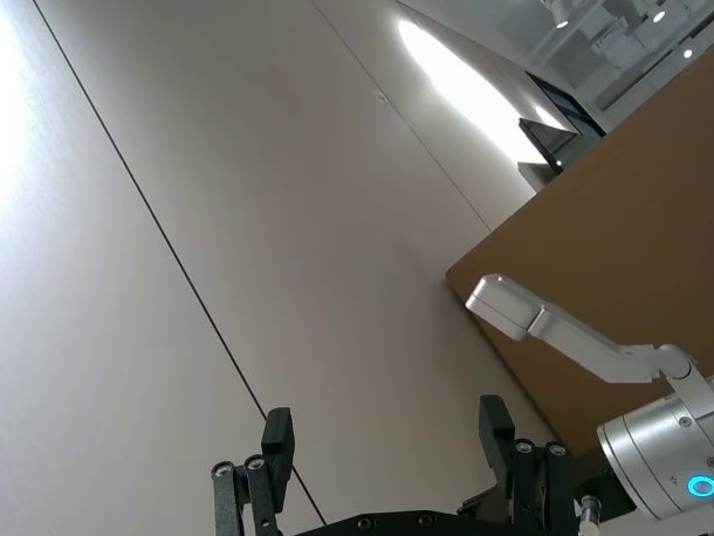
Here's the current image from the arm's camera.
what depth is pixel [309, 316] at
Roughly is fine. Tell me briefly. Looks like 75 cm.
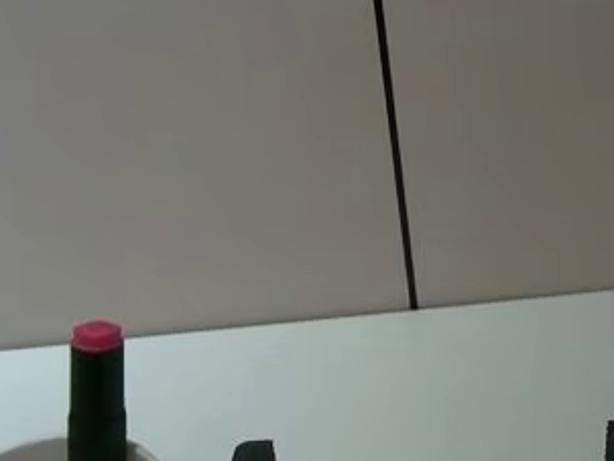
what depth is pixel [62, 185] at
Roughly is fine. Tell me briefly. Looks like 45 cm.
